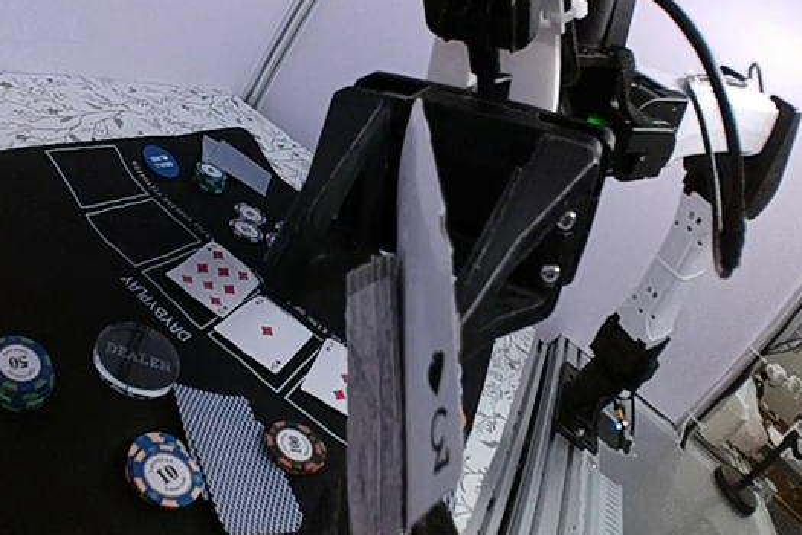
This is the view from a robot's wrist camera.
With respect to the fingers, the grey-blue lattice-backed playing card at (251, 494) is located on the left.
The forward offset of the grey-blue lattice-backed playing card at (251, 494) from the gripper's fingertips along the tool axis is 0.12 meters.
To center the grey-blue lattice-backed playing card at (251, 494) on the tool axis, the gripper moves 0.07 meters to the left and 0.17 meters down.
